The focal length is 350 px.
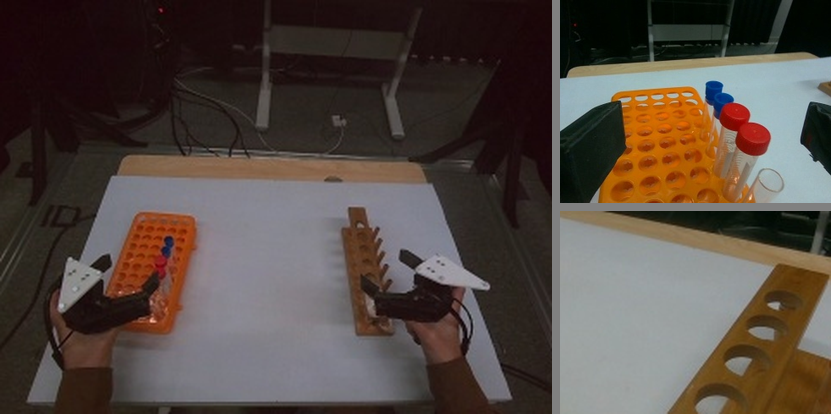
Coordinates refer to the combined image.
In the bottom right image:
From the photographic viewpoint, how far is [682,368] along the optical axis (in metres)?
0.283

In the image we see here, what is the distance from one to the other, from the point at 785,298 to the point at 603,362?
15.6 cm

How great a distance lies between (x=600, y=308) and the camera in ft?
1.144

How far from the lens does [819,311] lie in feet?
1.158

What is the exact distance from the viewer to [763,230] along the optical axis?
80.48 inches

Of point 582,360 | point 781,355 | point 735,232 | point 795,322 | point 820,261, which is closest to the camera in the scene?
point 781,355

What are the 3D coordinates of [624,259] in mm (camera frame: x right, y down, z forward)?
(-93, -68, 438)

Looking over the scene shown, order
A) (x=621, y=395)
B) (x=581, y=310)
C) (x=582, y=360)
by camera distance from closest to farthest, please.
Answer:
(x=621, y=395) < (x=582, y=360) < (x=581, y=310)

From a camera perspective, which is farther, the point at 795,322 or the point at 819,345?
the point at 819,345

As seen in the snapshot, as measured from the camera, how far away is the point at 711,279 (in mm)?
399

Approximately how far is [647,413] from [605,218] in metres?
0.447

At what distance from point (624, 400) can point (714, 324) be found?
0.391 ft

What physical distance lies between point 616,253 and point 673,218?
1.241 metres

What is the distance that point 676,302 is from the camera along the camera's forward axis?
1.187 feet

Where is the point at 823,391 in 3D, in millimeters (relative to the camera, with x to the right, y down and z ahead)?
(69, 43, 197)

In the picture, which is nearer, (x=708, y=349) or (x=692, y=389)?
(x=692, y=389)

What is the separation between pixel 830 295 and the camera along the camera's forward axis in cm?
37.6

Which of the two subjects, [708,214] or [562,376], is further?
[708,214]

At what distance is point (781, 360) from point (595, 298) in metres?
0.246

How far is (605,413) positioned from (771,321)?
135mm

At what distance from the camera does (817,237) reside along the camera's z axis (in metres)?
1.691

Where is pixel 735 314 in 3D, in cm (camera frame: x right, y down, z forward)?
(3.7, 0.3, 34.5)

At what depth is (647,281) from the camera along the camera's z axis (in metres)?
0.395
